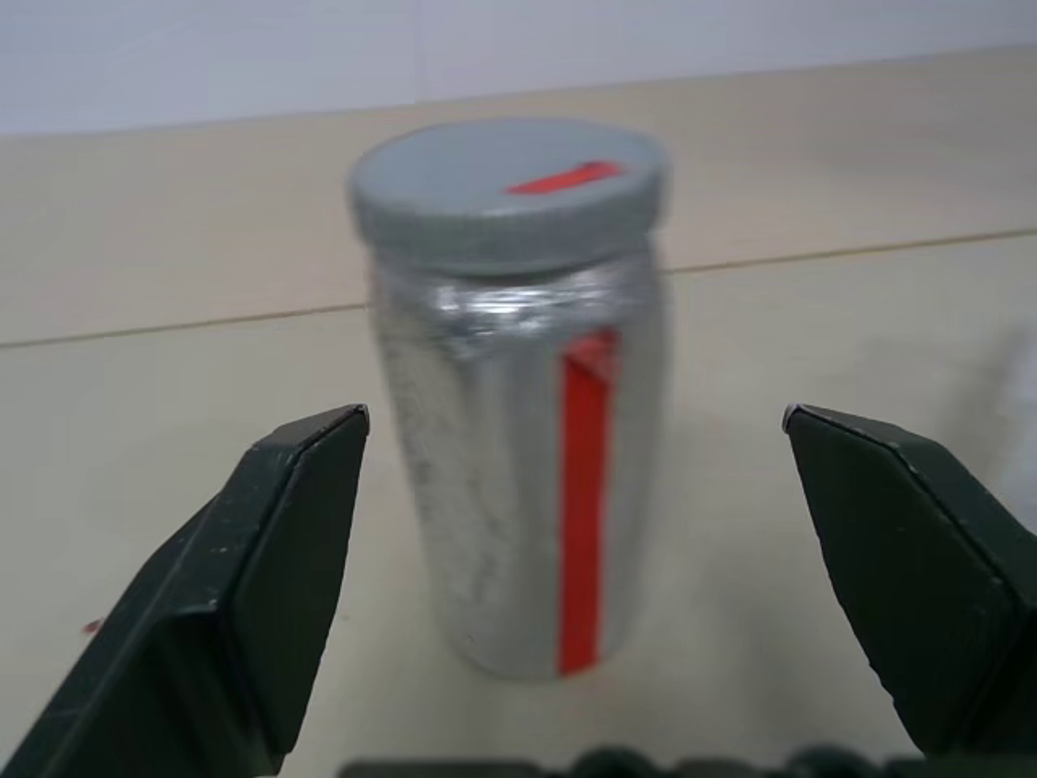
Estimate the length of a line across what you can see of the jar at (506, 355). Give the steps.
True size ≈ 11.7 cm
Opposite edges: (504, 676), (509, 120)
Size in pixels = √((509 - 504)² + (676 - 120)²) = 556 px
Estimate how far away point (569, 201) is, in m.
0.092
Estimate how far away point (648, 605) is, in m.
0.152
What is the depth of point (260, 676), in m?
0.063
